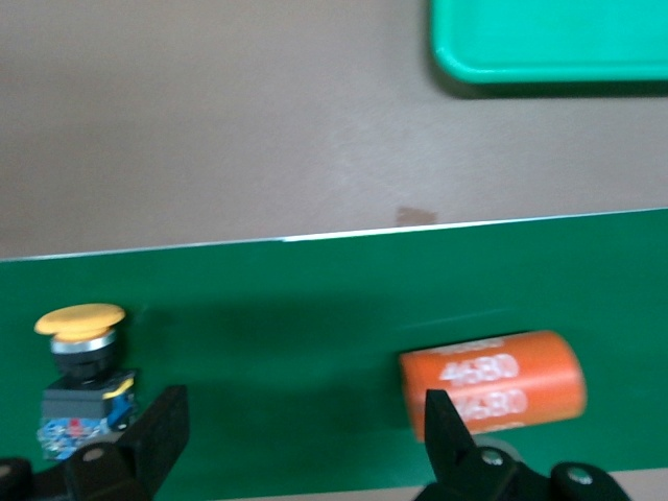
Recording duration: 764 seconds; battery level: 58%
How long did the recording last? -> 764 seconds
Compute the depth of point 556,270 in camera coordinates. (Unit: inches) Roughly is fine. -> 9 inches
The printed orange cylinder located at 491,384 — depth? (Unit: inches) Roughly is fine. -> 8 inches
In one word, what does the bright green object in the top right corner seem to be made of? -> Plastic
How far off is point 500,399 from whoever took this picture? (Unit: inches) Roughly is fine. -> 8 inches
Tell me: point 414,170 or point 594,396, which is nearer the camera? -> point 594,396
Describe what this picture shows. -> A robot gripper's black fingers reach toward a yellow-topped push button and an orange cylinder printed with 4680, both lying on a green surface, with part of a green tray-like object in the upper corner.
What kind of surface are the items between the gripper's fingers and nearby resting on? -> They are resting on a flat, smooth green surface with a beige-grey area beyond it.
